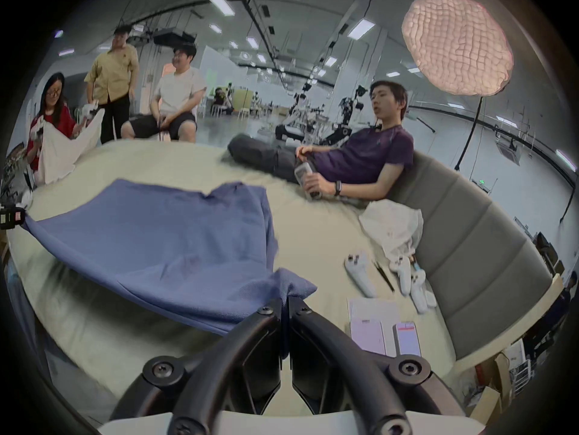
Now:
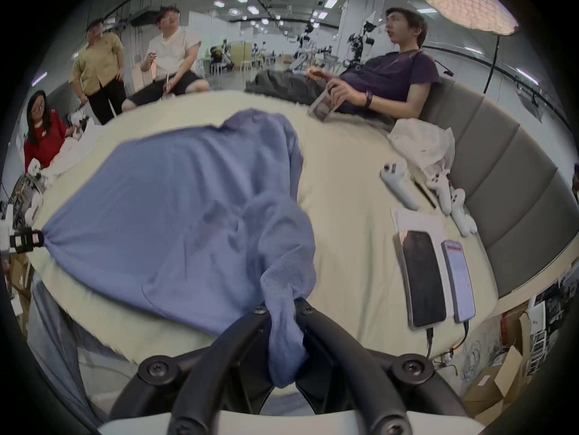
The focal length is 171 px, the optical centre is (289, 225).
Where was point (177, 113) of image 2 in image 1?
[170, 166]
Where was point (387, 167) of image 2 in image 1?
[350, 257]
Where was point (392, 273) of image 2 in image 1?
hidden
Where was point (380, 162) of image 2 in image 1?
[346, 251]
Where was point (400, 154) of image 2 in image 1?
[368, 237]
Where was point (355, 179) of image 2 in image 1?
[319, 271]
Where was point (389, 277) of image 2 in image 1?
hidden
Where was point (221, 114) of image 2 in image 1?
[210, 182]
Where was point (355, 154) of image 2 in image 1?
[324, 242]
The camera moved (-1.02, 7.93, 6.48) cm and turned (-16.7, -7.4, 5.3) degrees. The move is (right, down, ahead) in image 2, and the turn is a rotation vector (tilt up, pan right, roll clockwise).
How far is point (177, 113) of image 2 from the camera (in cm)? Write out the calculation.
Match in image 1: (170, 166)
Lens distortion: too large to triangulate
Depth ≈ 51.2 cm
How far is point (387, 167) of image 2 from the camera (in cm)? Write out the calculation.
Match in image 1: (350, 257)
Lens distortion: too large to triangulate
Depth ≈ 34.6 cm
